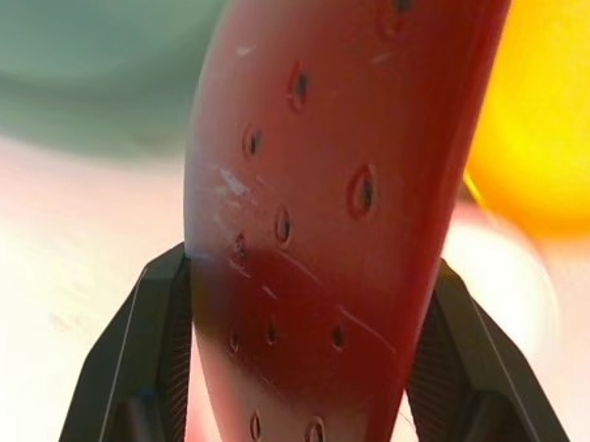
If I drew a straight line from the spot at x=513, y=186 to the watermelon wedge at x=342, y=162, how long would it be?
Roughly 0.172 m.

Which one is farther, camera-wise: the spot at x=380, y=45 or the spot at x=55, y=4?
The spot at x=55, y=4.

Which of these is closer to the viewer: the watermelon wedge at x=342, y=162 or the spot at x=513, y=186?
The watermelon wedge at x=342, y=162.

The spot at x=302, y=392: less than 0.048 m from camera?
No.

So how far away from us is the spot at x=330, y=358 in this picture?
Roughly 0.084 m.

